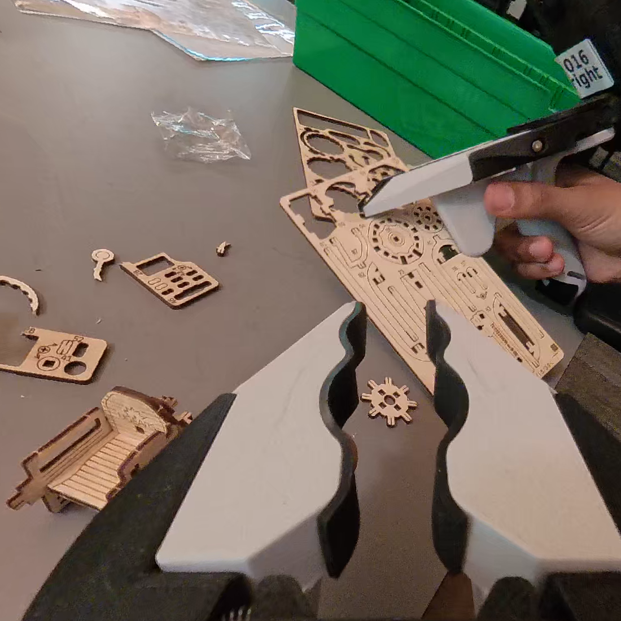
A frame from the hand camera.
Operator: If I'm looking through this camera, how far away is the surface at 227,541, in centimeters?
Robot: Estimated at 6.7 centimeters.
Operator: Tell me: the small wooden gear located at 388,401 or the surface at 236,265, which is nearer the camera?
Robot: The small wooden gear located at 388,401 is nearer.
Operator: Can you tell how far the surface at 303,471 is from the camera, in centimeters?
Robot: 7.7 centimeters, roughly.
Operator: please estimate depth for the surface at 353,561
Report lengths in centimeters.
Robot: 16.5 centimeters or so.
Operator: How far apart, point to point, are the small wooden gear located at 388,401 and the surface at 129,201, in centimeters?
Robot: 18.6 centimeters or so.
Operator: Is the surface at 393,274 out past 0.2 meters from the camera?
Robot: Yes.
